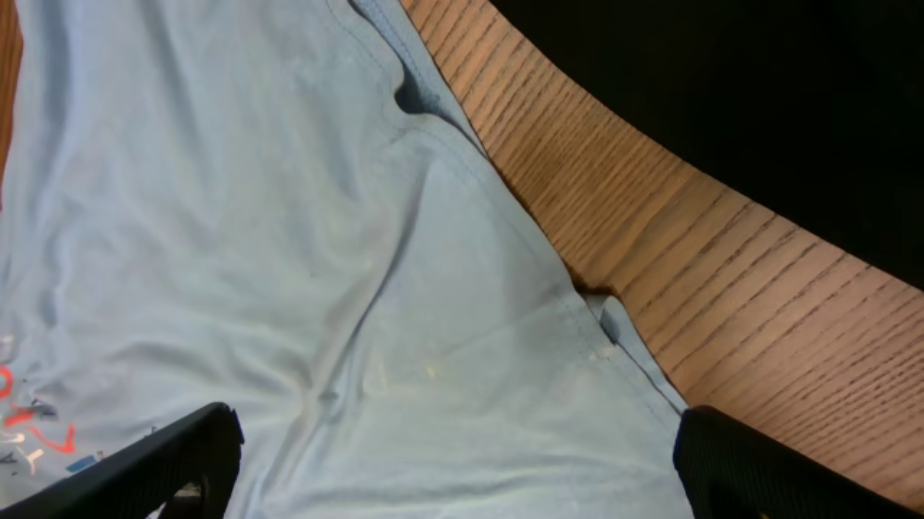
Q1. How far is the grey garment at <277, 254> from me, looking through this camera?
A1. About 0.257 m.

Q2. How far is the black garment at <771, 85> from me, looking through this camera?
A2. About 0.164 m.

Q3. How do I reposition the tool tip sideways and up or down so it's aimed at the black garment at <771, 85>?
A3. Right: 0.111 m and up: 0.058 m.

Q4. On which side, left or right, of the fingers is the grey garment at <277, 254>?
A4. Left.

